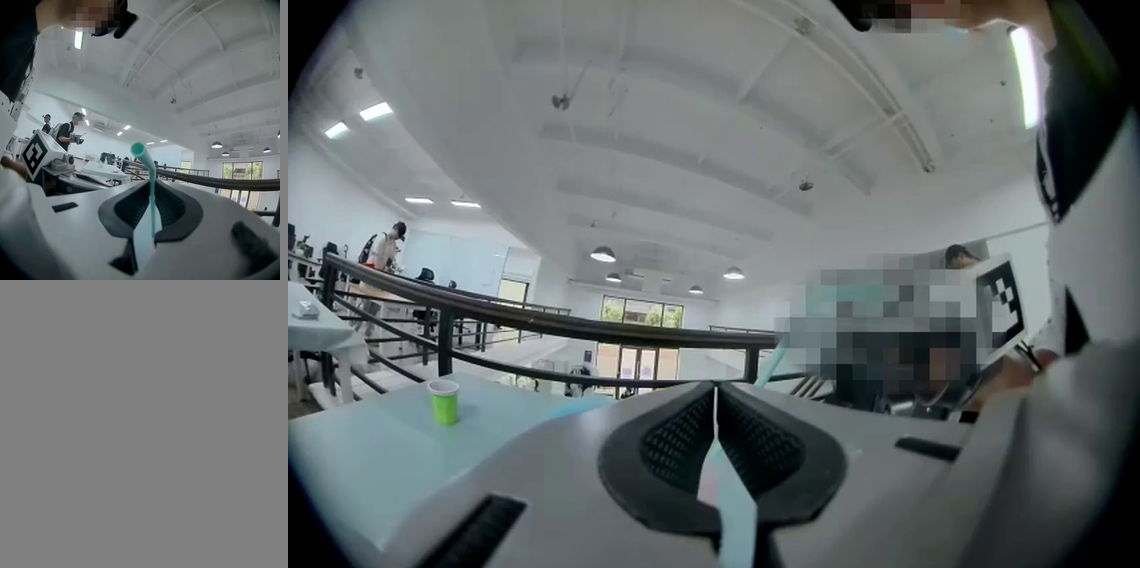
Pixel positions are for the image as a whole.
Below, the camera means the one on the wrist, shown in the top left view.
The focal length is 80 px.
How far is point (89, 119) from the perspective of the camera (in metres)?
5.226

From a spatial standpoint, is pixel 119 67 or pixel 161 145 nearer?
pixel 119 67

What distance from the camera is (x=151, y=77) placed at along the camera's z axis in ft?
7.777

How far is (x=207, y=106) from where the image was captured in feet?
9.287

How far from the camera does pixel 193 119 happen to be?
4.026 m

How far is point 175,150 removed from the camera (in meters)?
5.195

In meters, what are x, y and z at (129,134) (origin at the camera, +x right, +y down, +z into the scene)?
(-0.666, -0.339, 5.477)

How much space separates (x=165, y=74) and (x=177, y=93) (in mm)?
965

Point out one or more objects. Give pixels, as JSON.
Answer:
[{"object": "straw", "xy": [151, 186]}]

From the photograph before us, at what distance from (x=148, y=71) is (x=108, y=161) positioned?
340.8 cm

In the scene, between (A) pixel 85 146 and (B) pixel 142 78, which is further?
(A) pixel 85 146

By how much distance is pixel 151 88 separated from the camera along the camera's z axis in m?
2.833

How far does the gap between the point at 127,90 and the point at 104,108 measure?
1127mm

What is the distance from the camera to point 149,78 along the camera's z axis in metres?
2.449

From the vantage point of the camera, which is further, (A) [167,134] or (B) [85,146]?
(B) [85,146]

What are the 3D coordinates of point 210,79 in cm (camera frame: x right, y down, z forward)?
(220.7, -200.2, 179.2)

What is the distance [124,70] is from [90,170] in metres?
2.734

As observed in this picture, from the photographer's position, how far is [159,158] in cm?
526.2
